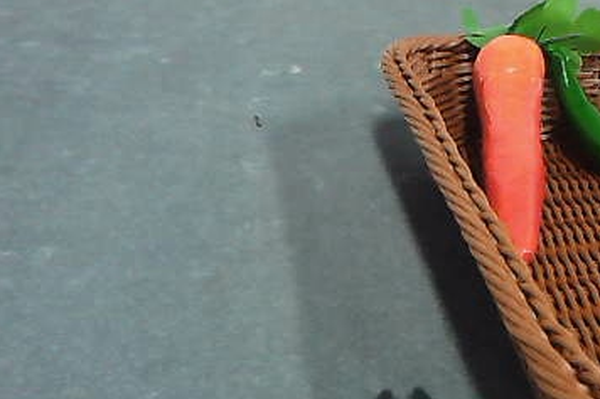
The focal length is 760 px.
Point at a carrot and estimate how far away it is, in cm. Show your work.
Location: (509, 66)
Edges: (482, 148), (541, 148)
Span in the image = 541 - 482 = 59 px
Real span ≈ 2.8 cm
Distance from the camera = focal length · real span / span in the image = 760 · 2.8 / 59 = 36.1 cm
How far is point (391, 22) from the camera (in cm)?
64.5
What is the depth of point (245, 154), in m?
0.44
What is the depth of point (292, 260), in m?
0.36
